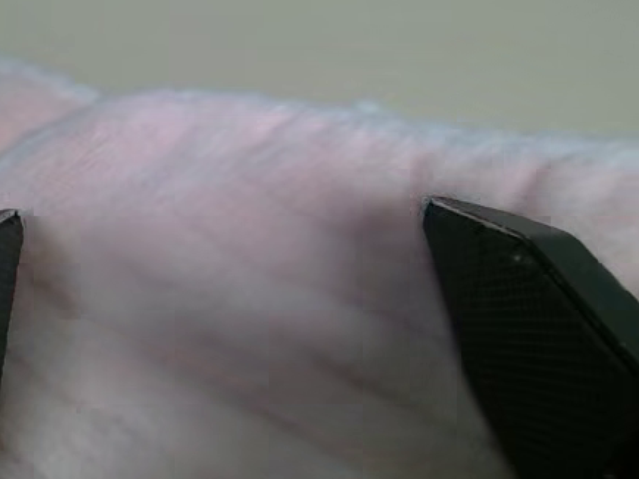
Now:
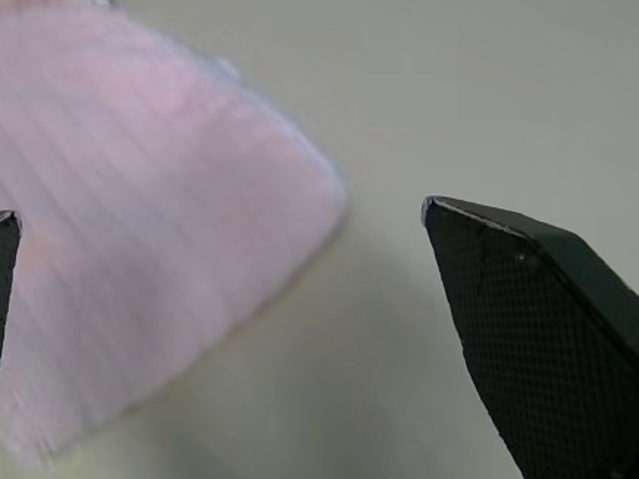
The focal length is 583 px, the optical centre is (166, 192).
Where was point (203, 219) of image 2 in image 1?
hidden
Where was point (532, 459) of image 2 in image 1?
on the gripper
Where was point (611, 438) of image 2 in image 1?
on the gripper
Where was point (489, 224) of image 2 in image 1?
on the gripper
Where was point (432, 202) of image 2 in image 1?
on the gripper
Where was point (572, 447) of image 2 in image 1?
on the gripper
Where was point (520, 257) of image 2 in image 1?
on the gripper
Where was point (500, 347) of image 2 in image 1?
on the gripper
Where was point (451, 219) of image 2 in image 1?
on the gripper
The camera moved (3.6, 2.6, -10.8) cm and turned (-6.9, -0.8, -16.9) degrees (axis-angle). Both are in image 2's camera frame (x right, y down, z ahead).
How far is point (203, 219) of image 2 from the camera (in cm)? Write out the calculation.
Match in image 1: hidden, so can't triangulate
Estimated depth: about 21.1 cm
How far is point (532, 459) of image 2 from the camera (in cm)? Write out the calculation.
Match in image 1: it moves with the camera, so can't triangulate
Estimated depth: about 7.1 cm
